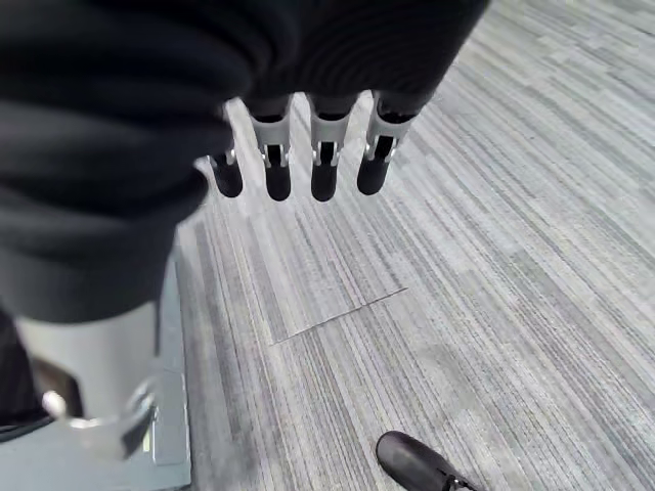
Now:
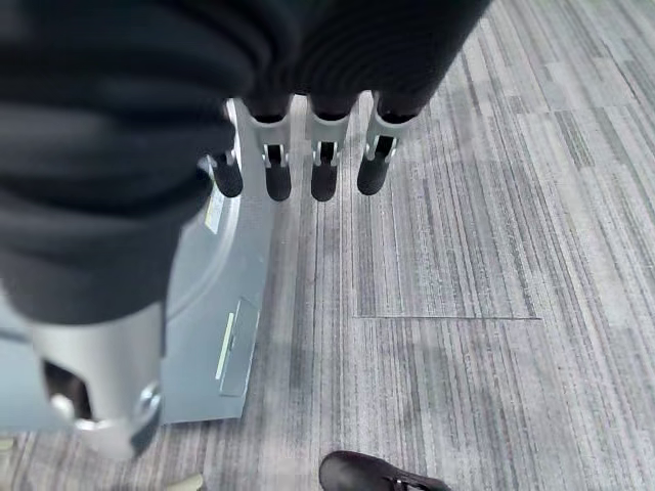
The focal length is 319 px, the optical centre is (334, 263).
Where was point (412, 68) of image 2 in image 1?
on the gripper
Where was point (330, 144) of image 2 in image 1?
on the gripper
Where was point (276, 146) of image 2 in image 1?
on the gripper
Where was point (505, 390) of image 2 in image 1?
on the gripper
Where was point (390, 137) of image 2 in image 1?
on the gripper
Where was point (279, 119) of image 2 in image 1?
on the gripper
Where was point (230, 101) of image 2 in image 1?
on the gripper
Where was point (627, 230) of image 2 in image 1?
on the gripper
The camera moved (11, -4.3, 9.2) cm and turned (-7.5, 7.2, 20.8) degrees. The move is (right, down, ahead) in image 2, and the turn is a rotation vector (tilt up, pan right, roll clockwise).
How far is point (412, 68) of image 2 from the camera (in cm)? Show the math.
Match in image 1: it moves with the camera, so can't triangulate
Depth ≈ 6.1 cm
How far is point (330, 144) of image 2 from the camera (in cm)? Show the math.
Match in image 1: it moves with the camera, so can't triangulate
Depth ≈ 14.8 cm
